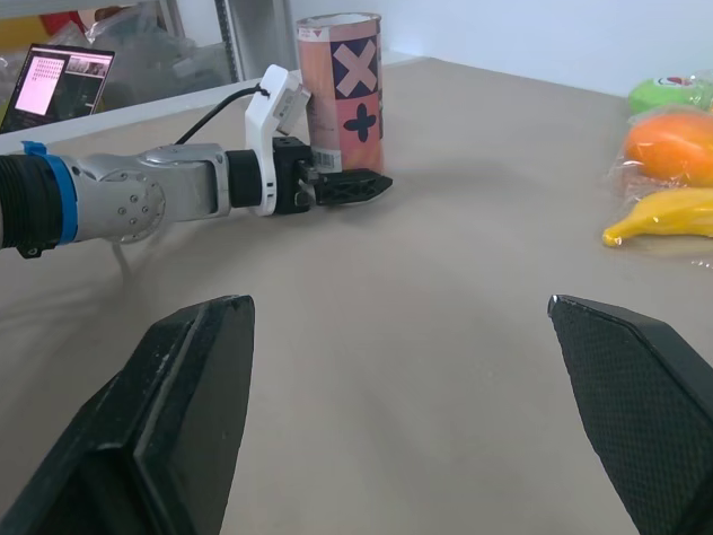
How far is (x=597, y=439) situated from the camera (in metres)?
0.083

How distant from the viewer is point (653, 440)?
67mm

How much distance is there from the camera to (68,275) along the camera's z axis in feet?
1.141

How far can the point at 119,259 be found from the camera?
36.6 cm

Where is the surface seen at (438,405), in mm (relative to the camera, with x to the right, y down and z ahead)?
(42, 71, 224)

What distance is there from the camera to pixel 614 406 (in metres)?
0.077

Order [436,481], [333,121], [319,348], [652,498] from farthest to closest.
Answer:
[333,121]
[319,348]
[436,481]
[652,498]

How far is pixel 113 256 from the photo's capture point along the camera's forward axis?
0.370 meters

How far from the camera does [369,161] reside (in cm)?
39.1

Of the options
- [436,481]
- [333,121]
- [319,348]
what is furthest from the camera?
[333,121]

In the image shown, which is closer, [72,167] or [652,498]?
[652,498]

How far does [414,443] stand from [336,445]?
1.46 inches

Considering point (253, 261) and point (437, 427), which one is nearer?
point (437, 427)

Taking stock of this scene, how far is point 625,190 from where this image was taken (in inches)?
15.95

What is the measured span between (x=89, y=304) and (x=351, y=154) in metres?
0.236

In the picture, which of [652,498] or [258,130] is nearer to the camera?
[652,498]

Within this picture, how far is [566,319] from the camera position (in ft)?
0.314

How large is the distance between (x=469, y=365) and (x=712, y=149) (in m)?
0.298

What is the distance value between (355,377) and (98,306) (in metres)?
0.199

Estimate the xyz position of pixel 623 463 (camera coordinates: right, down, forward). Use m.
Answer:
(0.046, 0.033, 0.074)

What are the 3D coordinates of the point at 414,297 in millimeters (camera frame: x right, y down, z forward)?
(39, 21, 299)

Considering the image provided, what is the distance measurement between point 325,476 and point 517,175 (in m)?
0.359

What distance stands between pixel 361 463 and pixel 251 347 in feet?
0.424
